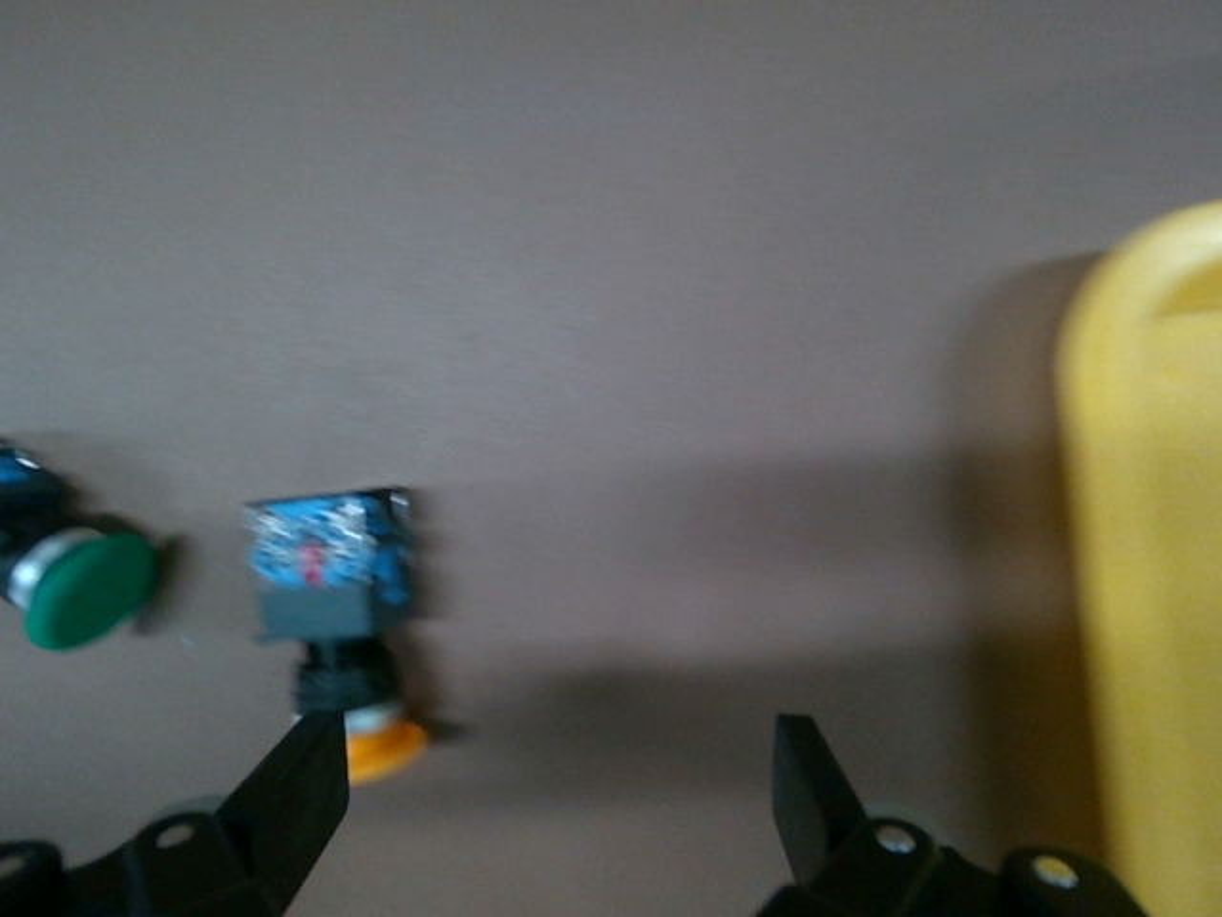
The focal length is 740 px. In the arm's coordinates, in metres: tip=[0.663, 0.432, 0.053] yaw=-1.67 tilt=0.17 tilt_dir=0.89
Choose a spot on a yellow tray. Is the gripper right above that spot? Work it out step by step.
Yellow tray: pixel (1159, 791)
Where the gripper would land: (606, 656)
Gap right in the image ≈ 0.138 m
Gap up in the image ≈ -0.020 m
Image right, in the arm's axes = (cos(yaw), sin(yaw)) = (cos(-1.67), sin(-1.67)) = (-0.099, -0.995)
Image up, in the arm's axes = (-sin(yaw), cos(yaw)) = (0.995, -0.099)
Move = gap right × image right + gap up × image up = 0.138 × (-0.099, -0.995) + (-0.020) × (0.995, -0.099) = (-0.034, -0.135) m
New position = tip + move = (0.663, 0.432) + (-0.034, -0.135) = (0.629, 0.297) m
Length of the move = √((-0.034)² + (-0.135)²) = 0.139 m
Lined up (within 0.02 m)? 0.139 ≥ 0.02, so no
